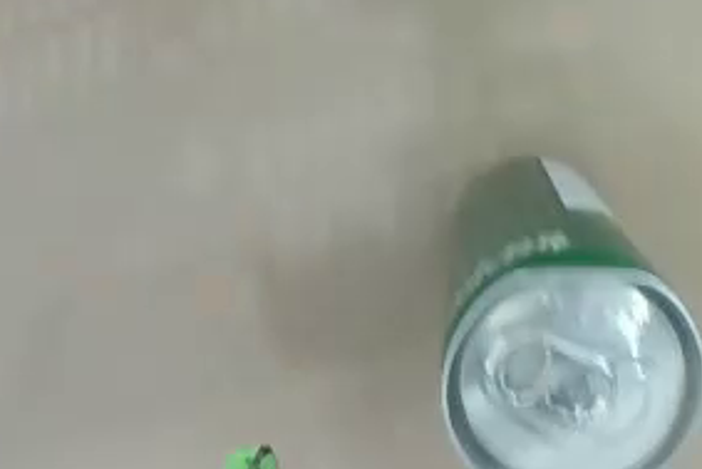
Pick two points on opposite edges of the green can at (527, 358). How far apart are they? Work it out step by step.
Real span ~ 5.0 cm
Opposite edges: (447, 421), (649, 265)
Apparent span = sqrt((649 - 447)**2 + (421 - 265)**2) = 255 px
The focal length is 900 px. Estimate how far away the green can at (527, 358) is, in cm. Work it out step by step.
Distance from the camera = focal length * real span / apparent span = 900 * 5.0 / 255 = 17.6 cm
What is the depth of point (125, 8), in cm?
28.3
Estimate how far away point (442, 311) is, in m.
0.304
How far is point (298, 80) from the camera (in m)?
0.289
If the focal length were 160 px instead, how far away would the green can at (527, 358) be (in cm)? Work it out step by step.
Distance from the camera = focal length * real span / apparent span = 160 * 5.0 / 255 = 3.1 cm
